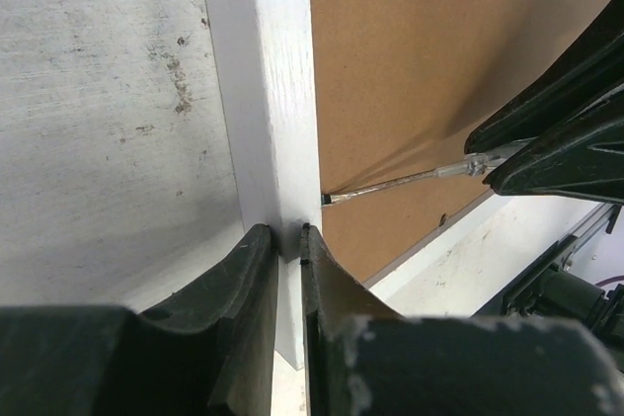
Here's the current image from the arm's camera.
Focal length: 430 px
**Question:** Left/right offset of the screwdriver with respect to the end effector?
**Answer:** right: 83 mm

**Question:** Please tell me the depth of the screwdriver as seen from the camera.
**Answer:** approx. 188 mm

